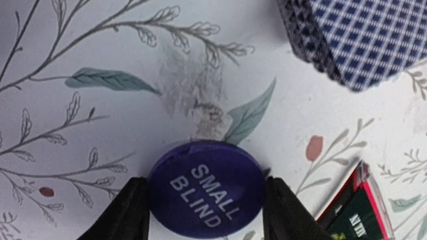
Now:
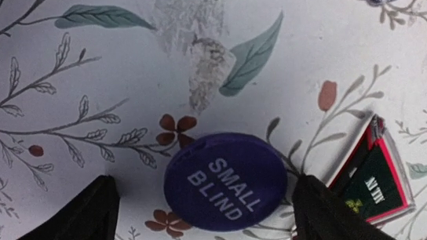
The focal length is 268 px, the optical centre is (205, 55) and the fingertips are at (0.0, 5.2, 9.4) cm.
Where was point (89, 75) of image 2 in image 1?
[98, 131]
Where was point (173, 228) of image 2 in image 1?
out of view
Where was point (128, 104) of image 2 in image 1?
[134, 156]
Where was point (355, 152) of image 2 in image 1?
[340, 193]
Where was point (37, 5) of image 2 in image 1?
[47, 63]
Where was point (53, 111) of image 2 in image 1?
[64, 159]
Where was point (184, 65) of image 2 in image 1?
[186, 125]
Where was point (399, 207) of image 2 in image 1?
out of view
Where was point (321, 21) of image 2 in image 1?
[310, 85]
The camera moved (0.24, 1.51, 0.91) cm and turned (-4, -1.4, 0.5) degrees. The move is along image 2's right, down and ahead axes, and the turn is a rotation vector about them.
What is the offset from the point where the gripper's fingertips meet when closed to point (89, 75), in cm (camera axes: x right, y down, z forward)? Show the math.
Same point in image 1: (98, 131)
Lens distortion: too large to triangulate
Depth by eye ≈ 8.5 cm
Right of the camera ≈ -3.9 cm
Down from the camera ≈ 0.7 cm
Offset = (right, down, depth) − fingertips = (-3.9, 0.7, 8.5) − (0.0, 5.2, 9.4) = (-3.9, -4.5, -0.9) cm
Between the fingers? no
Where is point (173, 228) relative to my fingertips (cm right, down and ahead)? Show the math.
Same point in image 1: out of view, so can't triangulate
Depth by eye ≈ 9.9 cm
Right of the camera ≈ -1.3 cm
Down from the camera ≈ 7.5 cm
Offset = (right, down, depth) − fingertips = (-1.3, 7.5, 9.9) − (0.0, 5.2, 9.4) = (-1.3, 2.3, 0.5) cm
Between the fingers? no
